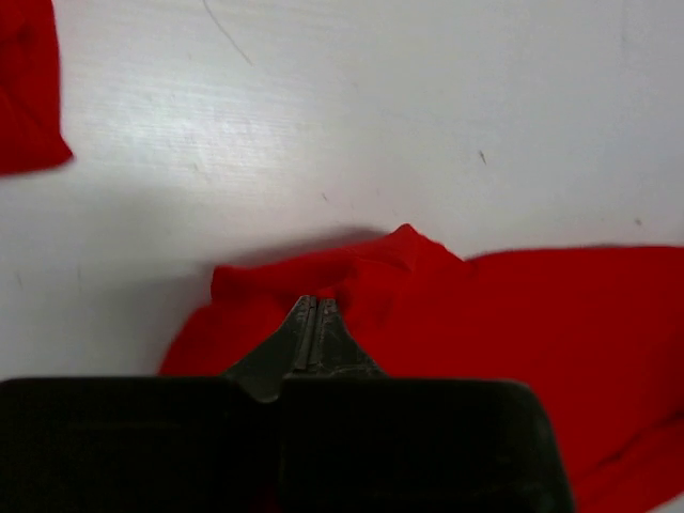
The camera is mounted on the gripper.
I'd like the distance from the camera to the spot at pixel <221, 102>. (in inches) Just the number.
8.6
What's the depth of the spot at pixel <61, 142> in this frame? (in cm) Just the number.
18.3
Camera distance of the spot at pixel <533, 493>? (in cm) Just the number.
2.9
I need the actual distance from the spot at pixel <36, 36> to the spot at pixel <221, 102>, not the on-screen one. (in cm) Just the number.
8.0
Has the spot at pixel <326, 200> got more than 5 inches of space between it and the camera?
Yes
